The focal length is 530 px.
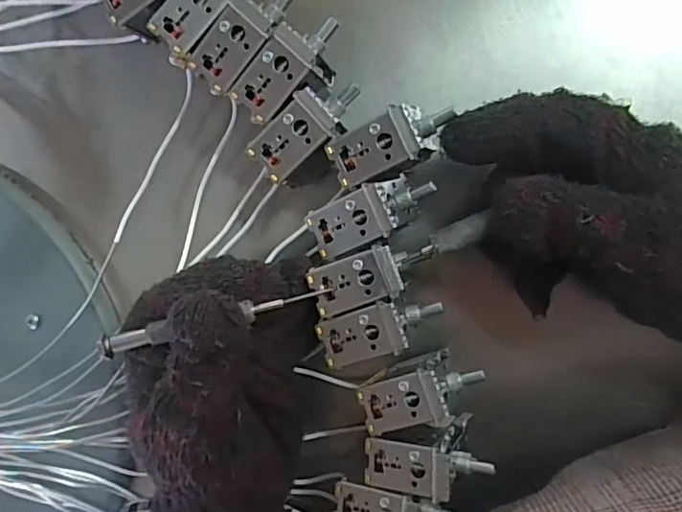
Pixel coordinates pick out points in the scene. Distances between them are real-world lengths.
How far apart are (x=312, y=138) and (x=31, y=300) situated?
21.2 centimetres

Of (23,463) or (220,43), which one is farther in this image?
(23,463)

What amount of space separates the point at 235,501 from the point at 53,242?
0.629 feet

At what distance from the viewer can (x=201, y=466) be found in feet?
0.702

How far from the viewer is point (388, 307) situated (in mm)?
224

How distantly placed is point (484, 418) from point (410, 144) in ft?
0.525

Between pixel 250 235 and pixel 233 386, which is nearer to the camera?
pixel 233 386

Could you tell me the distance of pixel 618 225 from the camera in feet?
0.611

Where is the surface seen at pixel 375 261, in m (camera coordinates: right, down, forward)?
(0.015, 0.002, 0.228)

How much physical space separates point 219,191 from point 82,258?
0.332ft

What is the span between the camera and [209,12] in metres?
0.232

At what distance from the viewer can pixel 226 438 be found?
8.42 inches

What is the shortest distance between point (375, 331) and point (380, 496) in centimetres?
7.6

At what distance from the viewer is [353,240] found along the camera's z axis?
0.229 metres

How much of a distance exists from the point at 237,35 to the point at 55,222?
0.174 metres

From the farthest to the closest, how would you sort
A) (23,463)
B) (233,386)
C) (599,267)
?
(23,463)
(233,386)
(599,267)

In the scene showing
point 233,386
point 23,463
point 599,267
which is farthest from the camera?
point 23,463

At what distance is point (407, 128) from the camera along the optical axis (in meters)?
0.216

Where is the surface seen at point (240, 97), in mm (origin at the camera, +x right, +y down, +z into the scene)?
(-43, -69, 232)

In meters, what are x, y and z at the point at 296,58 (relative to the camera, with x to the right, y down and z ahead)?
(-0.019, -0.083, 0.224)

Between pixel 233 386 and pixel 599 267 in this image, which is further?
pixel 233 386

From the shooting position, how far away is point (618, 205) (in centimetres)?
18.8

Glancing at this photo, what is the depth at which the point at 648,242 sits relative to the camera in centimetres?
18.2
